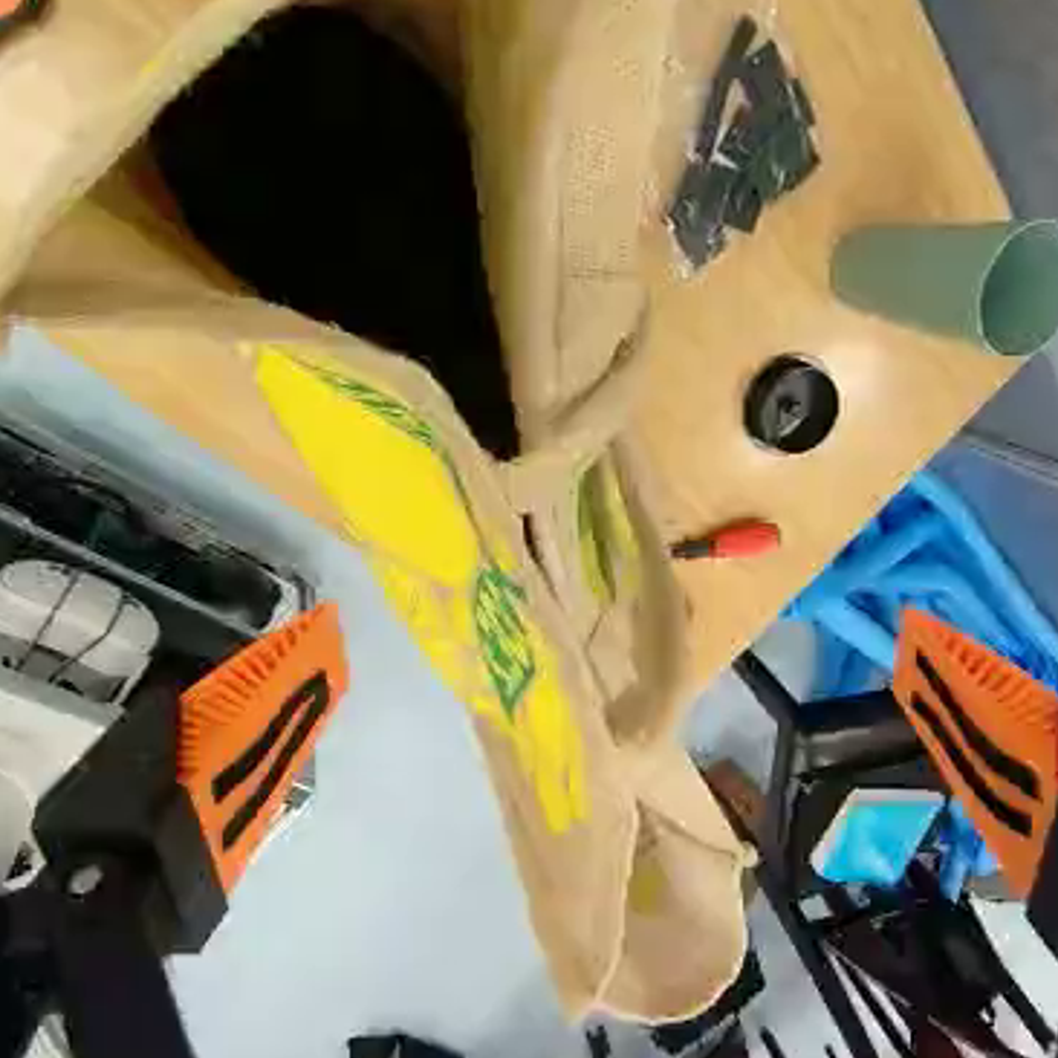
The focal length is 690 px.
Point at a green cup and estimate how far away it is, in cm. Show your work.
Position in the image: (917, 273)
Opposite edges: (955, 224), (955, 339)
Span in the image = 339 − 224 = 115 px
Physical span ≈ 7.9 cm
Distance from the camera = focal length × physical span / span in the image = 690 × 7.9 / 115 = 47.4 cm
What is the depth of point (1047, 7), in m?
0.487
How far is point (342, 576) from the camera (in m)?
1.230
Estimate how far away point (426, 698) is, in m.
1.400
